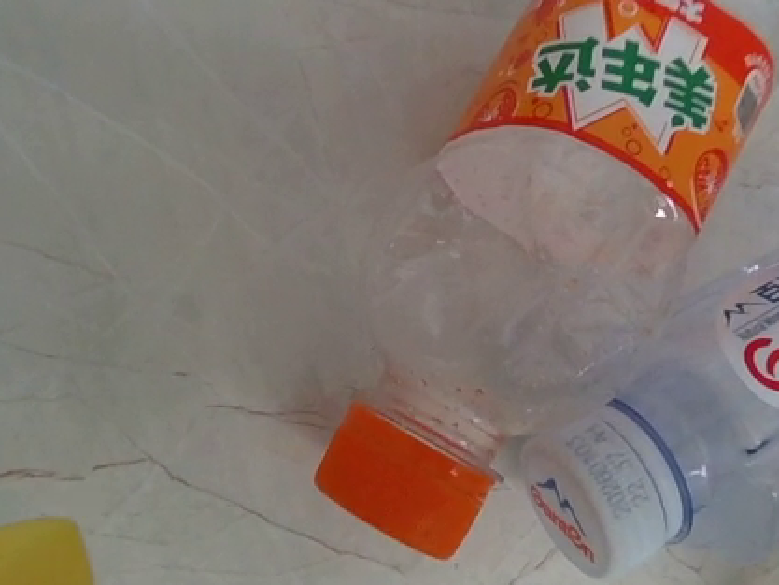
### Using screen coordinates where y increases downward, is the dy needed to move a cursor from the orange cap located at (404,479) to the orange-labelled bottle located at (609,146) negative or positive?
negative

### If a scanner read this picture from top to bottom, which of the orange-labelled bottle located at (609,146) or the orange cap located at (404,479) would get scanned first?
the orange-labelled bottle

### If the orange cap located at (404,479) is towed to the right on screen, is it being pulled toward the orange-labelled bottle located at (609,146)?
yes

